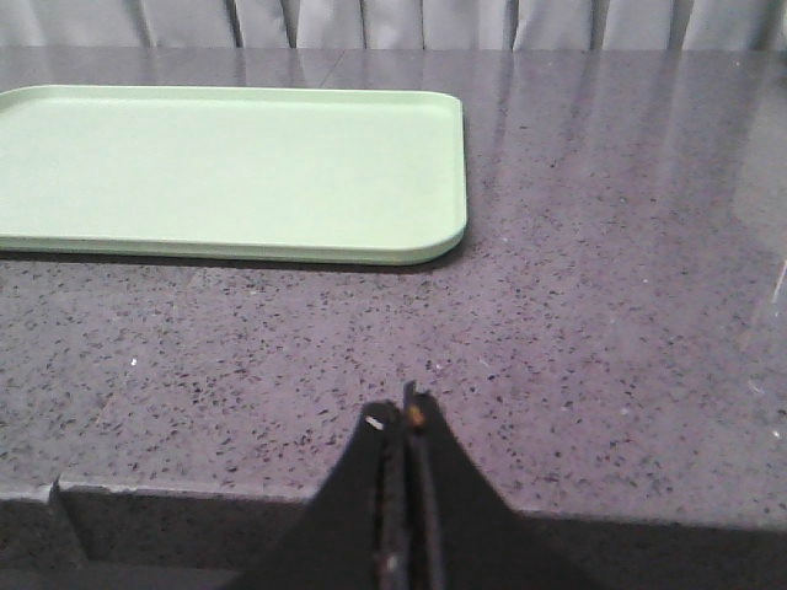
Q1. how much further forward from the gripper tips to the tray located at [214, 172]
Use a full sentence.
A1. Counting only the direction the gripper points, the tray is ahead of the jaw tips by 283 mm.

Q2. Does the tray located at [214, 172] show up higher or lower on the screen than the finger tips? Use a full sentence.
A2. The tray located at [214, 172] is higher in the frame.

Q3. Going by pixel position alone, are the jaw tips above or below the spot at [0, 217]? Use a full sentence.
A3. In the shot, the jaw tips are below the spot at [0, 217].

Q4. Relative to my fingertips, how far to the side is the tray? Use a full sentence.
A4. With respect to the gripper tips, the lateral displacement of the tray is 115 mm to the left.

